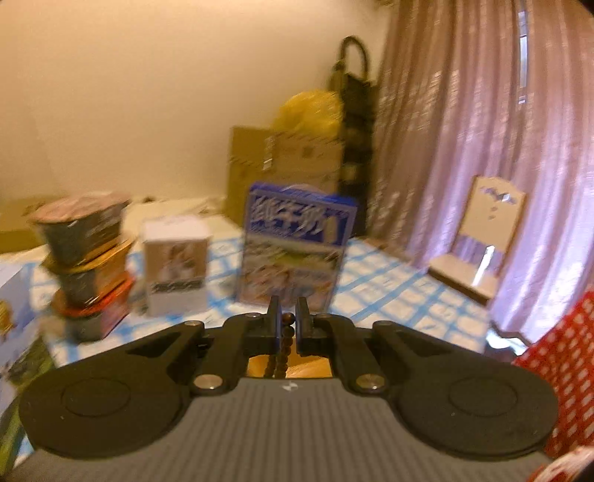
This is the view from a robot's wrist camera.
Q: Which one is closer up, the spot at (350, 112) or the spot at (258, 227)?
A: the spot at (258, 227)
Q: distance from camera to the spot at (78, 96)?
A: 78.0 centimeters
Q: Estimate depth: the spot at (273, 119).
A: 147.4 centimeters
Q: camera to the spot at (270, 191) distance pls
A: 54.8 centimeters
Q: Depth of the spot at (106, 152) from the viewer?
A: 97.0 centimeters
Q: Is the spot at (228, 150) more distant from the camera than 290 centimeters?
A: no
Q: distance the spot at (106, 152) and the spot at (273, 119)
A: 91.3 centimeters
